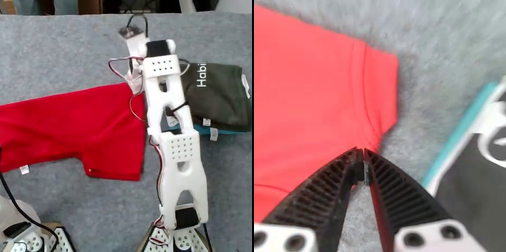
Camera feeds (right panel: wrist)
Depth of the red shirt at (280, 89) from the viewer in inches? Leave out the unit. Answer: 6.1
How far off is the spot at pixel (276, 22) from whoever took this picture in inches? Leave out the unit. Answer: 5.8
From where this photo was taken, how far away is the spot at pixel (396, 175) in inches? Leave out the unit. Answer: 4.3
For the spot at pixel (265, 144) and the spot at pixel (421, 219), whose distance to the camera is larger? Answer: spot at pixel (265, 144)
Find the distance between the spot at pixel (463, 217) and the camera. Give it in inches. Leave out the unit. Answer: 5.3
